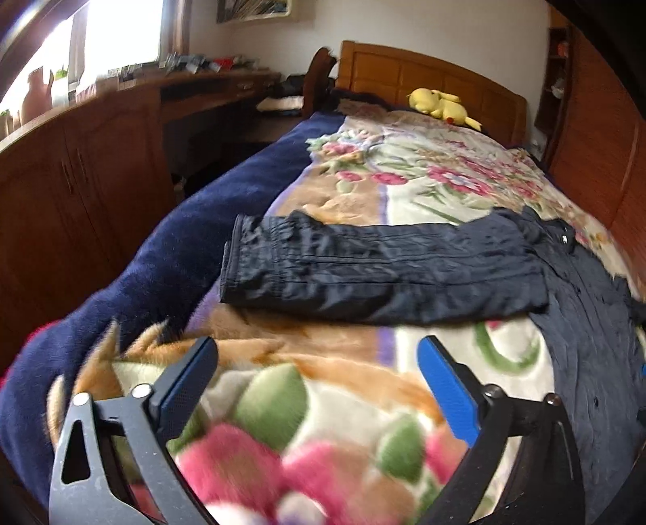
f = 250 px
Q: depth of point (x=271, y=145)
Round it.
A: 52 cm
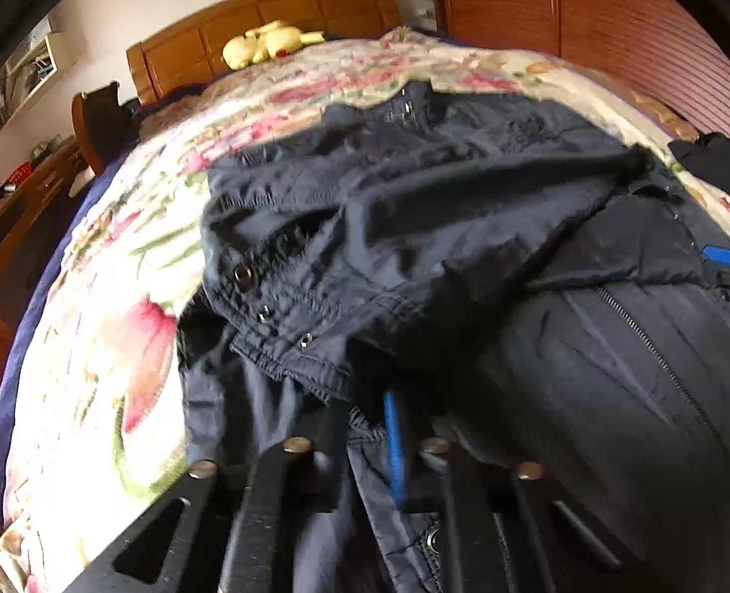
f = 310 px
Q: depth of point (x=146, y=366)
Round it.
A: 18 cm
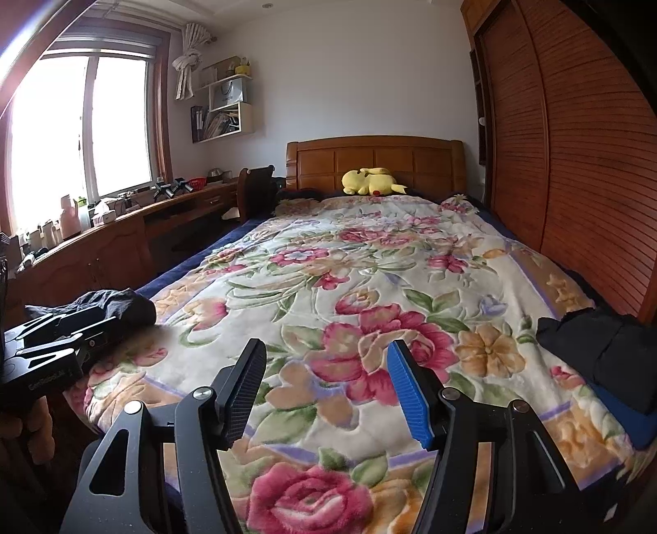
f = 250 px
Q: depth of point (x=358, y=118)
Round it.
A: 169 cm
